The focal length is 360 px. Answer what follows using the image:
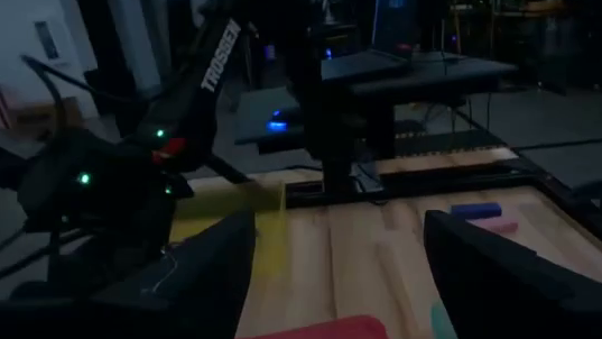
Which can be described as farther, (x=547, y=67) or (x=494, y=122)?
(x=547, y=67)

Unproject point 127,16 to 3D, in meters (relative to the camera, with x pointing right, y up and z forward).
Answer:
(-2.451, 2.159, 5.103)

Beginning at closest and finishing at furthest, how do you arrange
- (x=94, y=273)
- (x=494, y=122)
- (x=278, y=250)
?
(x=94, y=273) < (x=278, y=250) < (x=494, y=122)

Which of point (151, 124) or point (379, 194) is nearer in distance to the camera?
point (151, 124)

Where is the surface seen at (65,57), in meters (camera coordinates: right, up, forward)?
(-3.121, 1.479, 4.812)

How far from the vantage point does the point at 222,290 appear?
8.0cm

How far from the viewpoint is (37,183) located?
28.8 cm

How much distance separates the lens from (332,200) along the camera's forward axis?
0.692 metres

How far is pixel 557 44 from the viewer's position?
13.214ft

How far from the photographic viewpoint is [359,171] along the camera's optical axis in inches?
28.93

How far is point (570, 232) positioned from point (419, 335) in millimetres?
307

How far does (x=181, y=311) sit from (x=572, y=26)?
5.103 metres

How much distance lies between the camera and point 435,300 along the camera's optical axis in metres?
0.451

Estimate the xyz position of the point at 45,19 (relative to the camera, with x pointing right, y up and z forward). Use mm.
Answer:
(-3257, 1907, 4615)

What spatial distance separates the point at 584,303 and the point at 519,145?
3.198 m

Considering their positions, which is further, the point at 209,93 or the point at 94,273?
the point at 209,93

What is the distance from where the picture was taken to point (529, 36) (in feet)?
13.844

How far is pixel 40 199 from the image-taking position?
28.2 centimetres

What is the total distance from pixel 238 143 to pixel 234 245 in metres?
0.848

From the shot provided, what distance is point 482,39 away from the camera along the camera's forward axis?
457.3 centimetres

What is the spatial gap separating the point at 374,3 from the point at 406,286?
1022 mm

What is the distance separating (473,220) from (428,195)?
0.106 m

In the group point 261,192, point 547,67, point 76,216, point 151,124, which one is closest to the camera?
point 76,216
